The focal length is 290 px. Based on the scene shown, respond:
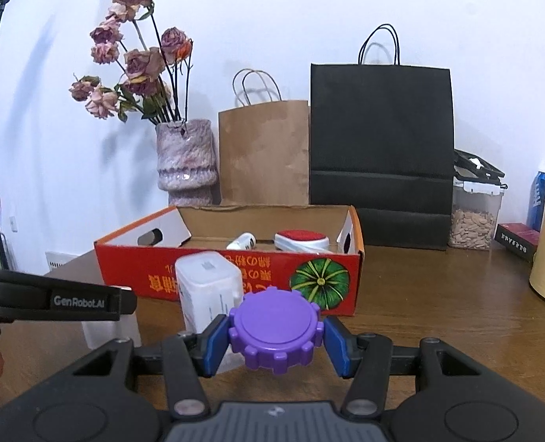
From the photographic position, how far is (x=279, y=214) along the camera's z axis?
0.507 metres

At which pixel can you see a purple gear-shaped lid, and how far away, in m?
(275, 328), 0.132 m

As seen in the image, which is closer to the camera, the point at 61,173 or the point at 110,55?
the point at 110,55

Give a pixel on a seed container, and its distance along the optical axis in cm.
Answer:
[473, 220], 43.8 cm

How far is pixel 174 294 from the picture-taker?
1.060 feet

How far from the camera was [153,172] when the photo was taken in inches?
29.58

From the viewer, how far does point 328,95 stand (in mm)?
475

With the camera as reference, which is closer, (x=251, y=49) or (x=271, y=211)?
(x=271, y=211)

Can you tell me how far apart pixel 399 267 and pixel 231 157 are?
406 millimetres

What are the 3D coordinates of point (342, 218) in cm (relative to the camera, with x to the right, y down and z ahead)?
(11.7, -0.6, 48.3)

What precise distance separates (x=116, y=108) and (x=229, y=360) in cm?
56.3

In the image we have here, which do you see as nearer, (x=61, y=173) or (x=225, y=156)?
(x=225, y=156)

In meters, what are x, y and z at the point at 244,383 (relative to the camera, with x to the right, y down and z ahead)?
(-0.022, 0.124, 0.199)

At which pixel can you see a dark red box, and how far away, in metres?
[519, 240], 0.403 metres

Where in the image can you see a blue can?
(538, 200)

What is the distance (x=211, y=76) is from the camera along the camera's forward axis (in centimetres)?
63.4

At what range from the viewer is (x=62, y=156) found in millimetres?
862

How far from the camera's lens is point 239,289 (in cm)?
20.8

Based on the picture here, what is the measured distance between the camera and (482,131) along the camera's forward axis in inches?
18.94

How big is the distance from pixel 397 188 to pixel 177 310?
38.9 cm

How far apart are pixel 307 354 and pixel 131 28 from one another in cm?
94.4
